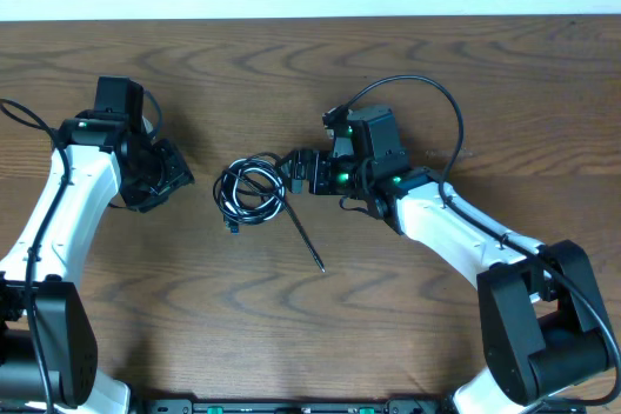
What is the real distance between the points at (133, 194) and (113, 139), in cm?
19.7
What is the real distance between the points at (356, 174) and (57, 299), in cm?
45.8
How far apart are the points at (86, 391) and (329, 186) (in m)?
0.461
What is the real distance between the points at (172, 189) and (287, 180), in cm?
17.6
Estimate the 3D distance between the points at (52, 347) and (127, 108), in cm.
33.4
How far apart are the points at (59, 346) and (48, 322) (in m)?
0.023
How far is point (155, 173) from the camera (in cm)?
72.9
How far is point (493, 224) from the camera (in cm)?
53.4
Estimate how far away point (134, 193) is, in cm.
76.5
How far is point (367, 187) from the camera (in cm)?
69.5
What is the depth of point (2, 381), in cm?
45.6
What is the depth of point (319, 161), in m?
0.783
